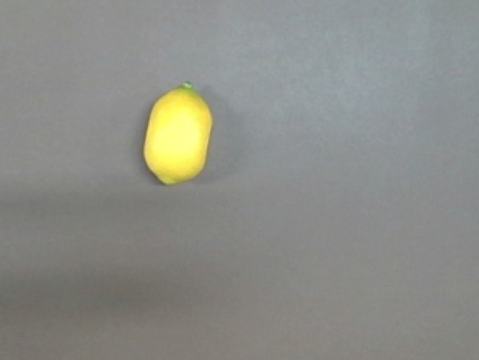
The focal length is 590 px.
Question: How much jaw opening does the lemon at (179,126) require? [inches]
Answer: 2 inches

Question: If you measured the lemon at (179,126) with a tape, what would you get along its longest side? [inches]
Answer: 4 inches

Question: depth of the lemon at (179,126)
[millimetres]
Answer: 509 millimetres

